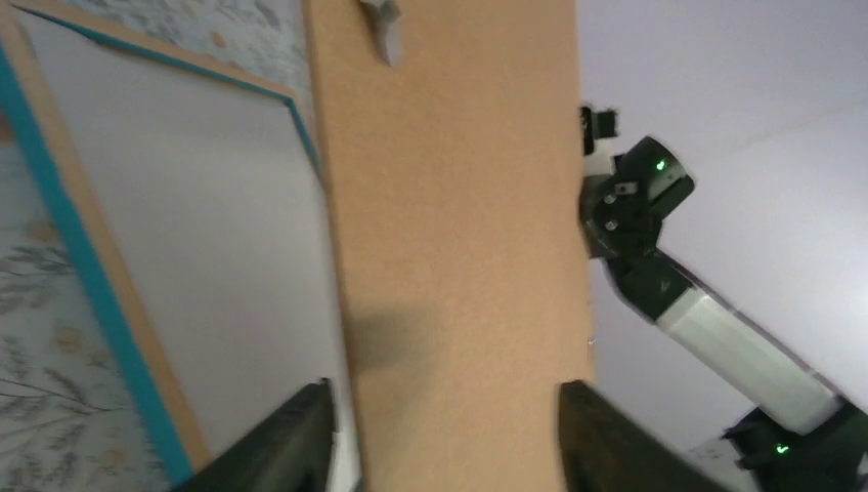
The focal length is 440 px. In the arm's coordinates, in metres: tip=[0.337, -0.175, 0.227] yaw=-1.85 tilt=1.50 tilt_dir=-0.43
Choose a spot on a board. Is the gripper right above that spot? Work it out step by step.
Board: pixel (451, 257)
Spot straight below the gripper: (369, 429)
Gap right in the image: about 0.001 m
Gap up in the image: about 0.053 m
Image right, in the arm's axes = (cos(yaw), sin(yaw)) = (cos(-1.85), sin(-1.85)) = (-0.276, -0.961)
Image up, in the arm's axes = (-sin(yaw), cos(yaw)) = (0.961, -0.276)
Move = gap right * image right + gap up * image up = 0.001 * (-0.276, -0.961) + 0.053 * (0.961, -0.276) = (0.051, -0.016) m
Goal = tip + move = (0.337, -0.175) + (0.051, -0.016) = (0.388, -0.191) m
Length of the move = sqrt(0.051^2 + (-0.016)^2) = 0.053 m
Lined up (within 0.02 m)? 0.053 >= 0.02, so no
